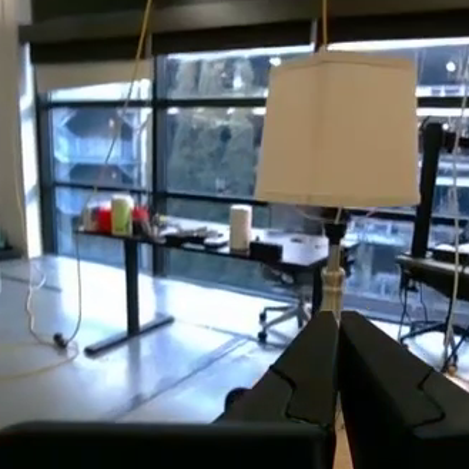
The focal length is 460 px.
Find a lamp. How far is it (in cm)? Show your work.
Location: (338, 140)
Edges: (255, 183), (416, 183)
Apparent span = 416 - 255 = 161 px
Physical span ≈ 23.6 cm
Depth = focal length × physical span / apparent span = 460 × 23.6 / 161 = 67.4 cm
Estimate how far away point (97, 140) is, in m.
4.686
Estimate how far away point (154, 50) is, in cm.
419.6
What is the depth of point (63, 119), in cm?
482.5
